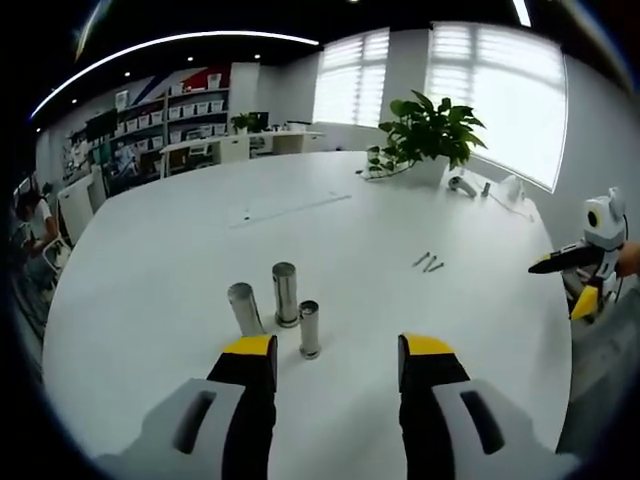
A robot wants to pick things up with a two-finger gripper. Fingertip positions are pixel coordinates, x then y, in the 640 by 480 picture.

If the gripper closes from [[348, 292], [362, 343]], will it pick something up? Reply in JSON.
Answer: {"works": false, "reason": "misses"}

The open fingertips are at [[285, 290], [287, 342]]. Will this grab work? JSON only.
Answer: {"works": false, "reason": "blocked"}

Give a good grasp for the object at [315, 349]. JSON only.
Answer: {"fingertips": [[287, 325], [329, 326]]}

